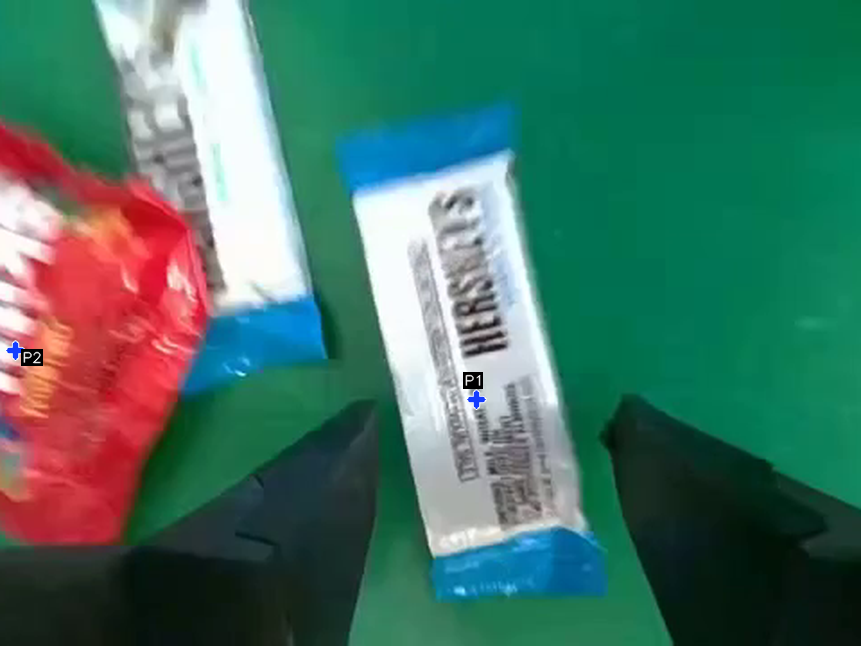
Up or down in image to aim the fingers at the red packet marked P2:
Up
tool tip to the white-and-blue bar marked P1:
0.9cm
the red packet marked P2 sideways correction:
Left: 9.0cm
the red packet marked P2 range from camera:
10.7cm
